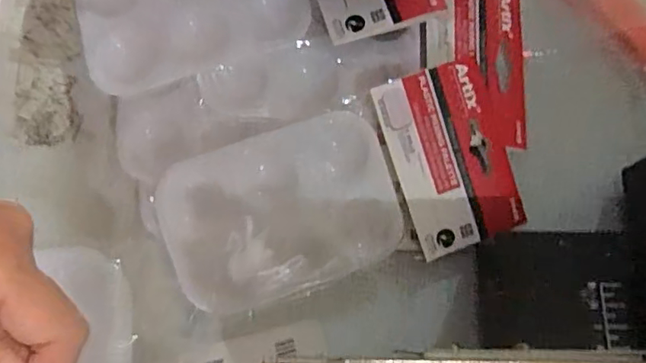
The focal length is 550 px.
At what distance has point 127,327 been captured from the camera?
29.4 centimetres

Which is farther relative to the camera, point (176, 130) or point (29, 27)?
point (29, 27)

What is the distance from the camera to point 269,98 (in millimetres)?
297

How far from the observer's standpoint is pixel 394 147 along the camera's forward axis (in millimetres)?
302

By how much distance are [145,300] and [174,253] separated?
2.9 centimetres

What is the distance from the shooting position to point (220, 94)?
0.974ft

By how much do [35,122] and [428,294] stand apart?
0.847 ft

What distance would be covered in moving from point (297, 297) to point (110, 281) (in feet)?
0.329

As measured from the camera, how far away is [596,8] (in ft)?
1.169

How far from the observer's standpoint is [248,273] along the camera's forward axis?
11.88 inches

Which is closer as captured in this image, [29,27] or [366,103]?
[366,103]

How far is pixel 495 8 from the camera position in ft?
1.095

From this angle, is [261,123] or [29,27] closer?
[261,123]

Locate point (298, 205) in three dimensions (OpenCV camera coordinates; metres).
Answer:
(-0.013, 0.013, 0.298)

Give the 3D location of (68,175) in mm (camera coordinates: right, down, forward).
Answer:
(-150, -3, 326)

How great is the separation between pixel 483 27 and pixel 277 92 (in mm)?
133

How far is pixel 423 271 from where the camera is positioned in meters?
0.314

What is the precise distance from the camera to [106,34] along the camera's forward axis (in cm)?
29.9

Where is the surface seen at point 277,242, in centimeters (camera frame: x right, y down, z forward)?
(-2.5, 3.4, 30.1)

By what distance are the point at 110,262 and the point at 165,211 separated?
3.8 centimetres

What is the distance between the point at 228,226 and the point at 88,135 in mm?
112
